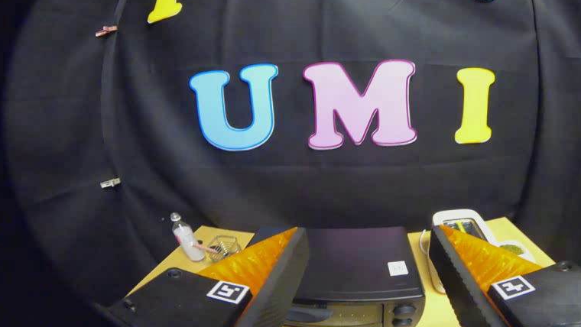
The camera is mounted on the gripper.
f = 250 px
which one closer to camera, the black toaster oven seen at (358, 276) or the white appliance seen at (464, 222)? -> The black toaster oven.
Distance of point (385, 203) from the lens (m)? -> 0.818 m.
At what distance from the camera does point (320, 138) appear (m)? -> 0.786 m.
